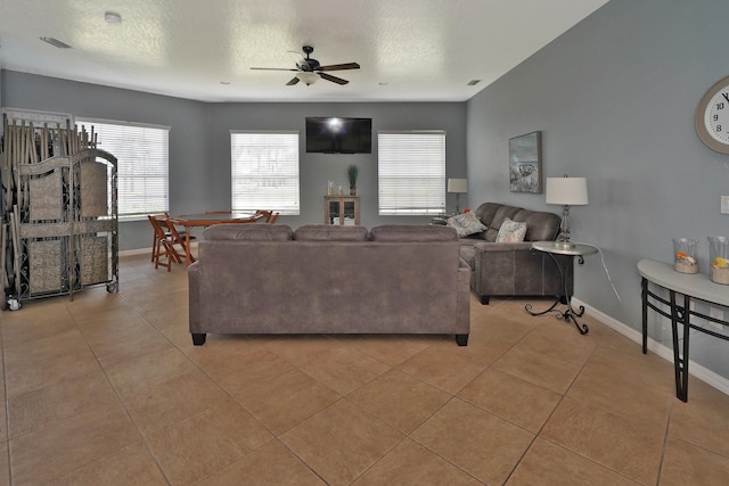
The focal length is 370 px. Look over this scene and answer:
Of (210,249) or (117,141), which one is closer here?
(210,249)

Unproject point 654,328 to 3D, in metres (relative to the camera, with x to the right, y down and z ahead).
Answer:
(2.13, 0.63, 2.70)

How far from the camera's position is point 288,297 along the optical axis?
8.97 ft

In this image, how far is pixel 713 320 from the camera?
1.78 meters

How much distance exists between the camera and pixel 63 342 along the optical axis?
9.38 feet

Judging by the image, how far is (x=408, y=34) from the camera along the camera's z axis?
391cm

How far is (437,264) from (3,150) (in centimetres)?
425

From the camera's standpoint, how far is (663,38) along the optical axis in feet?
8.45

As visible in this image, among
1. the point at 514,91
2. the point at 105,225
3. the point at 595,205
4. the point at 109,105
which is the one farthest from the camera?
the point at 109,105

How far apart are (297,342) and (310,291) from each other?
0.43m

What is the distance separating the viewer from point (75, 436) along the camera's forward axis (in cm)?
176

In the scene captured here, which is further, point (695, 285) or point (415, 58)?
point (415, 58)

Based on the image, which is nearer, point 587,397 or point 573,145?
point 587,397

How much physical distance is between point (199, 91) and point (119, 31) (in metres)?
2.45

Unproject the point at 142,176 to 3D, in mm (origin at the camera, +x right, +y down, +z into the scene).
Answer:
(-3842, -1146, 6363)

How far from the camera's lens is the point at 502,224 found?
14.5ft

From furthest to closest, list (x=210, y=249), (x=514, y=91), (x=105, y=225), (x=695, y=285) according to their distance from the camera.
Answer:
(x=514, y=91), (x=105, y=225), (x=210, y=249), (x=695, y=285)

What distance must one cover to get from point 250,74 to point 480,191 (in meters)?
4.12

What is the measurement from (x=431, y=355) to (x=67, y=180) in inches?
159

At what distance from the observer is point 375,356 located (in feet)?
8.51

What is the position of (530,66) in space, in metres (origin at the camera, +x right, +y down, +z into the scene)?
(2.05, -2.18, 4.53)

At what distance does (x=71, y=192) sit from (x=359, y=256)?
3.26 meters

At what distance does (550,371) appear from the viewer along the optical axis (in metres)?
2.39
